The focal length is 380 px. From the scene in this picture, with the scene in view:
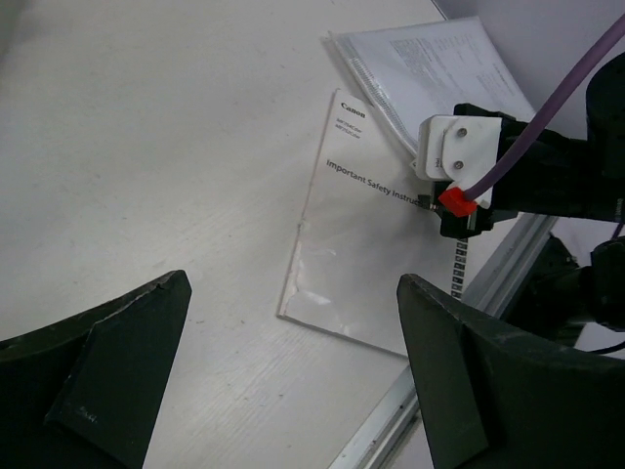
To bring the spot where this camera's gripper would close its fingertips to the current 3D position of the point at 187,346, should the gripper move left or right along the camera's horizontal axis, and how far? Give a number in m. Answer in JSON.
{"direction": "left", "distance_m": 0.082}

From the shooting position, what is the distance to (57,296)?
0.26 metres

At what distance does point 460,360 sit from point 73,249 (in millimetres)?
270

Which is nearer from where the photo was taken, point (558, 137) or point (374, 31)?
point (558, 137)

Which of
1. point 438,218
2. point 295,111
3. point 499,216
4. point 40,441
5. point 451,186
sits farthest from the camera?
point 438,218

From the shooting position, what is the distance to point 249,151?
35.5 cm

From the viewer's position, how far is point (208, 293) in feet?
0.99

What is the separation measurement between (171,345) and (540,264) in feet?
1.62

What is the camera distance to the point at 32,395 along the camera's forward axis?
0.219 feet

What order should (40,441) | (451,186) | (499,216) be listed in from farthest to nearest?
(499,216), (451,186), (40,441)

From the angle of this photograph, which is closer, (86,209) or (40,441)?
(40,441)

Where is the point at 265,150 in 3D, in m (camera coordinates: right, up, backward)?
(-0.038, 0.082, -0.363)

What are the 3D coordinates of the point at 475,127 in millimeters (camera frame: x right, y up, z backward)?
(105, 68, -235)

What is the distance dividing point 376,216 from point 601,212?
0.18 meters

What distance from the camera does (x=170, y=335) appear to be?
0.13m

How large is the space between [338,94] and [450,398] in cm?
38.0

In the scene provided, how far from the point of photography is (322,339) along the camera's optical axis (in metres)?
0.33

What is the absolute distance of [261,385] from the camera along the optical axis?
11.74 inches

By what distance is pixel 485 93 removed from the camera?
1.791ft

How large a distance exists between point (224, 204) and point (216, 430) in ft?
0.58

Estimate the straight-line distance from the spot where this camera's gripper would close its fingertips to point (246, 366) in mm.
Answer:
175

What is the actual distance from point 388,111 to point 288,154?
15.1 cm

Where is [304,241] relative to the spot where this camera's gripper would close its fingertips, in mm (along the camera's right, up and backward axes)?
(4, 13, -200)

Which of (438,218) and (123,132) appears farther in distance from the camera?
(438,218)

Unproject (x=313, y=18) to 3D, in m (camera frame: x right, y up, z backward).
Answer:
(0.010, 0.257, -0.445)

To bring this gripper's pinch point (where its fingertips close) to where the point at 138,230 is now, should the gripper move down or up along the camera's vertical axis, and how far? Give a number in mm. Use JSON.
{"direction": "up", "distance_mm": 23}

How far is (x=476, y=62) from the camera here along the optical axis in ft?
1.85
